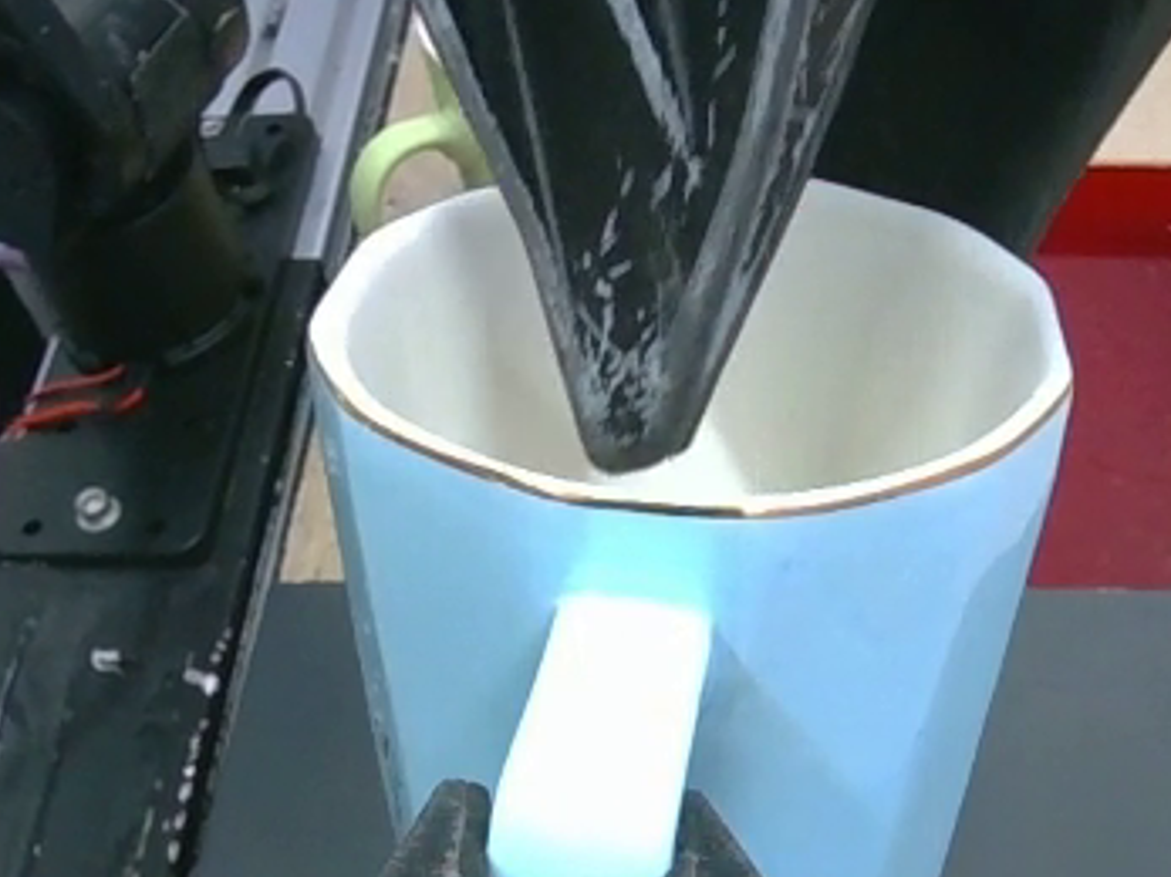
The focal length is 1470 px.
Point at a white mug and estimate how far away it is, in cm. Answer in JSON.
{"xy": [710, 622], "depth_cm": 13.8}
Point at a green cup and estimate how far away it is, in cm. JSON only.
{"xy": [393, 156], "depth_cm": 39.8}
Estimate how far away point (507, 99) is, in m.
0.16
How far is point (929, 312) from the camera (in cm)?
18.3
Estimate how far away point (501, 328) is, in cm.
18.7
